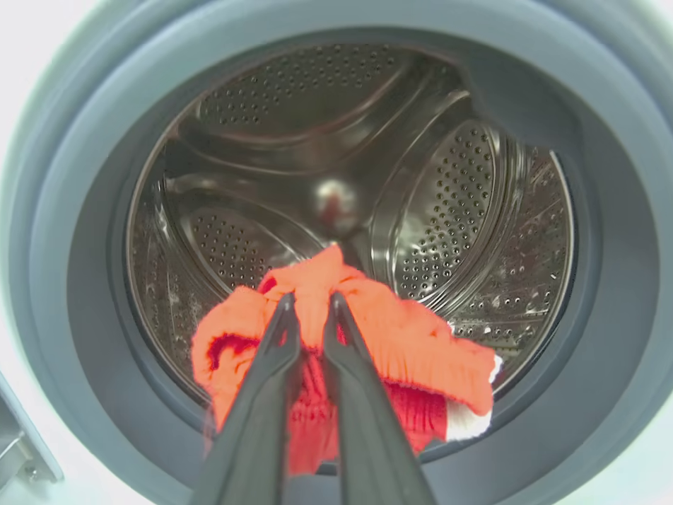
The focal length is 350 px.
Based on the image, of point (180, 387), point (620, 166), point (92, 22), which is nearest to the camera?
point (92, 22)

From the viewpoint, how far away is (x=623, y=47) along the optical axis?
107mm

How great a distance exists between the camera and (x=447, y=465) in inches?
10.42

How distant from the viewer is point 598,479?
0.20m

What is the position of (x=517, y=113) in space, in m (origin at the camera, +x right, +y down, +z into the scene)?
(0.070, -0.054, 0.135)

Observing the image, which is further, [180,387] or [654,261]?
[180,387]

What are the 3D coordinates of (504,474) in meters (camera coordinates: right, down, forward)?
(0.112, 0.149, 0.237)

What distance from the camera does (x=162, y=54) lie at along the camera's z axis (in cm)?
10.3

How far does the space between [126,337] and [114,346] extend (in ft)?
0.05

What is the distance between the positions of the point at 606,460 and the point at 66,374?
0.29 m

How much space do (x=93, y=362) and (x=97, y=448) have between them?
0.183 ft

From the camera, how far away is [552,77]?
111 mm

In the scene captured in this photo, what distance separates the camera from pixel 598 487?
208 millimetres

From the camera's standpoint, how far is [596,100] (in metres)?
0.11

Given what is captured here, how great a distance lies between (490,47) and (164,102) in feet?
0.35

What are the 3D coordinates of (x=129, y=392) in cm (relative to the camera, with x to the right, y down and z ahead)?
(-12.9, 8.8, 20.4)

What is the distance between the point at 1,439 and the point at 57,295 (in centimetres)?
11.0

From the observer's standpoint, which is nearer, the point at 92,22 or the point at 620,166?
the point at 92,22

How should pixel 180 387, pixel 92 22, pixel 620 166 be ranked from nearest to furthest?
pixel 92 22 → pixel 620 166 → pixel 180 387

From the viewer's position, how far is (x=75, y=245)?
5.37 inches

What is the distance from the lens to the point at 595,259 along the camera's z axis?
189 mm
